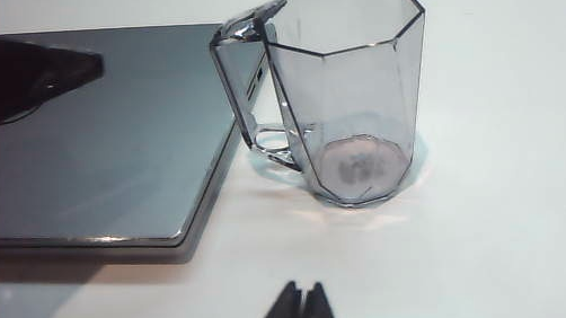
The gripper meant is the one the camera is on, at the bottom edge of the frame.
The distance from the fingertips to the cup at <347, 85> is 141 millimeters.
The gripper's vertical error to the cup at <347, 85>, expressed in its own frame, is 30 millimeters down.
